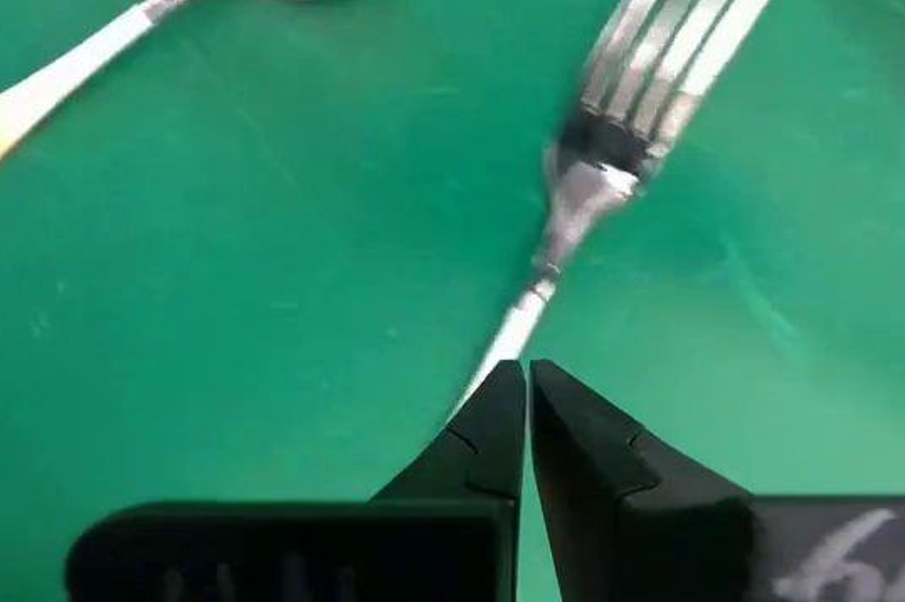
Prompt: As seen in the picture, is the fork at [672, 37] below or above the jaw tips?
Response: above

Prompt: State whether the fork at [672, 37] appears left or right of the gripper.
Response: right

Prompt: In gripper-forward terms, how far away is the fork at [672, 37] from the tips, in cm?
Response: 4.2 centimeters

